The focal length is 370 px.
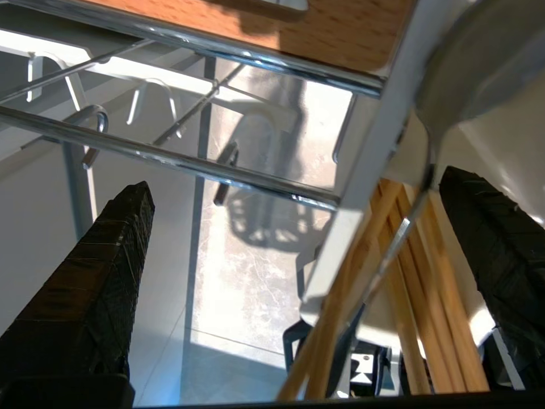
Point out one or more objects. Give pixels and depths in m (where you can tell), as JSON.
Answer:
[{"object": "white cutlery holder", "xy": [361, 187], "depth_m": 0.115}, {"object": "wooden chopsticks", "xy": [413, 318], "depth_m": 0.145}, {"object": "grey-blue spoon", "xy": [486, 63]}, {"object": "wooden insert", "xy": [305, 28]}]

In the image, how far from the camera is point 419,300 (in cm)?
14.6

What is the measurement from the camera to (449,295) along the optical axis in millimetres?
137

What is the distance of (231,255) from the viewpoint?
0.933 metres

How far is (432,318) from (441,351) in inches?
0.47

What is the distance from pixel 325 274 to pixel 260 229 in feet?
2.421

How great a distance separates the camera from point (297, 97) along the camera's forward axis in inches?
27.10

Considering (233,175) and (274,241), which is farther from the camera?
(274,241)

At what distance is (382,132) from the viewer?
0.105m

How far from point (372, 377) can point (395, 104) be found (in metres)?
0.797

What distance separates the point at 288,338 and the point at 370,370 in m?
0.189

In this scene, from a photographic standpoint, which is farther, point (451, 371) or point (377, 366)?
point (377, 366)

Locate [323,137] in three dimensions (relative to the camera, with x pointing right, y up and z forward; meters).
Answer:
(0.097, 0.131, 0.724)

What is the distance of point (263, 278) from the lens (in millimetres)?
955

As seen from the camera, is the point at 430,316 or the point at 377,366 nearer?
the point at 430,316

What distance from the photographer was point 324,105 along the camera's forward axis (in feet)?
2.250

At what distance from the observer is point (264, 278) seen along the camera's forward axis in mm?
954

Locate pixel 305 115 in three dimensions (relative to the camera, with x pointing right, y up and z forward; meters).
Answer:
(0.061, 0.170, 0.705)
